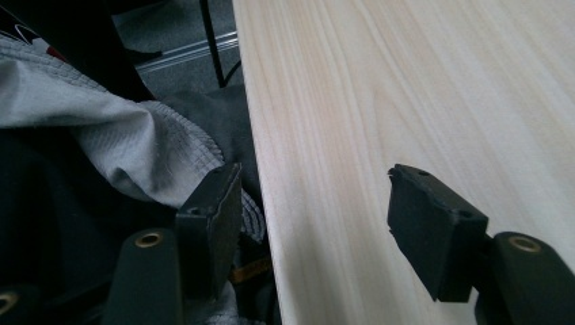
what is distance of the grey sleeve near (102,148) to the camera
21.7 cm

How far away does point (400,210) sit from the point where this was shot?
9.0 cm

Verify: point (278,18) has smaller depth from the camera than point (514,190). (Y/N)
N

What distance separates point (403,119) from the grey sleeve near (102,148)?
20.7 cm

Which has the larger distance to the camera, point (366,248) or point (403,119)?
point (403,119)

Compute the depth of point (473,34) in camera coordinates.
16.0 cm

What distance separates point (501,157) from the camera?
12.9 cm

